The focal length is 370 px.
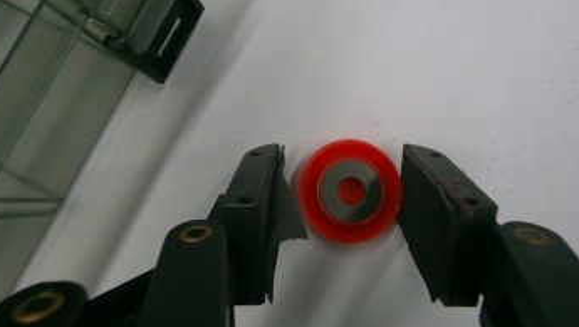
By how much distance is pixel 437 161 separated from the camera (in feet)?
0.28

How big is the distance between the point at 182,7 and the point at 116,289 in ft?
0.24

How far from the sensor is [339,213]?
0.10 m

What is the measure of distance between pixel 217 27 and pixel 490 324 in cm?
10.7

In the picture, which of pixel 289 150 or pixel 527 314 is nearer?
pixel 527 314

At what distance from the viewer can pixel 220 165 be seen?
0.367 ft

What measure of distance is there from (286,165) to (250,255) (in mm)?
45

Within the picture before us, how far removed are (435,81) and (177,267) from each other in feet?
0.30

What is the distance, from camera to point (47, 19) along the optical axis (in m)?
0.07

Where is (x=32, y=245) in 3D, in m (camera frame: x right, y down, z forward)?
(-0.074, 0.024, 0.108)

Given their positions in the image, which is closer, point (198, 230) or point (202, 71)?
point (198, 230)

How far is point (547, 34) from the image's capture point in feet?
0.36

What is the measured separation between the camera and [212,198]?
11.1 cm

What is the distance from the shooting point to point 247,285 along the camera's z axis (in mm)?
72

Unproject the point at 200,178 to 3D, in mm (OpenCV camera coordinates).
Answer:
(-27, 5, 112)

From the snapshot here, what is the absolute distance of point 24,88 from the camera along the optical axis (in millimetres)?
76

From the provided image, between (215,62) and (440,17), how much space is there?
0.07m

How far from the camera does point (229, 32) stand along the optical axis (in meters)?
0.12

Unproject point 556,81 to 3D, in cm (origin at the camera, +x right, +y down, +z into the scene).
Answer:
(8.4, -2.6, 10.9)

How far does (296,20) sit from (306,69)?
0.02 meters
